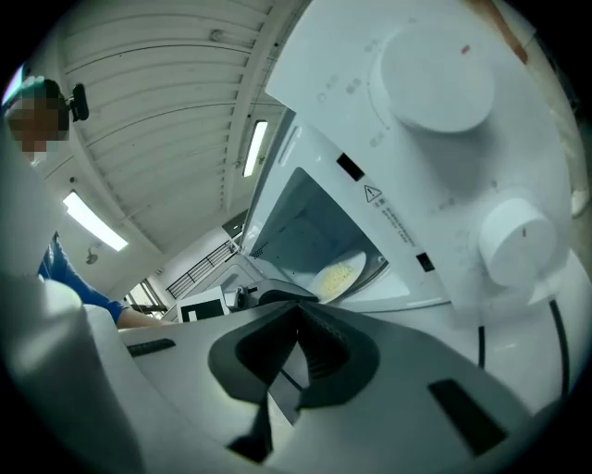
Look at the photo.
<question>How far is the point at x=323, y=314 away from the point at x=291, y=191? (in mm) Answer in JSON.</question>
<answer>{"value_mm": 129}</answer>
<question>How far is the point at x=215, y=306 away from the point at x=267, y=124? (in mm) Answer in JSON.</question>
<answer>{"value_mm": 2932}</answer>
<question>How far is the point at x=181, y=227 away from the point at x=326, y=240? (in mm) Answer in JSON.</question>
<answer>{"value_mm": 3275}</answer>
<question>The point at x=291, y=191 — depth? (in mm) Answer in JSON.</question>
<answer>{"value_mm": 158}</answer>
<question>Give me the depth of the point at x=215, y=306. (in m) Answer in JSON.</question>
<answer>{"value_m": 0.147}</answer>
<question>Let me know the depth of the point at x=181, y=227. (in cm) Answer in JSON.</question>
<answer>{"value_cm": 249.9}</answer>
